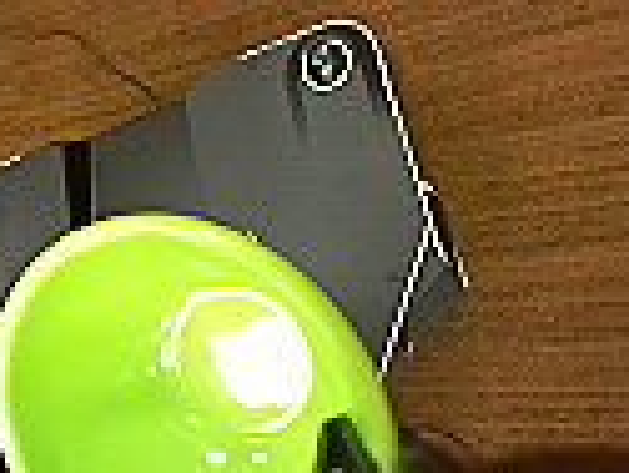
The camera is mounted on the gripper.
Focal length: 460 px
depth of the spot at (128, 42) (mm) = 871
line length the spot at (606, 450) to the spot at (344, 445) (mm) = 687
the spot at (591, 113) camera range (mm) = 644
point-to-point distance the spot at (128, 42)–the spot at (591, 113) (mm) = 805
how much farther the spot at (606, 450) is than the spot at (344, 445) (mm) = 514
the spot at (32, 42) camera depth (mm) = 946
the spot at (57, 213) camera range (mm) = 572
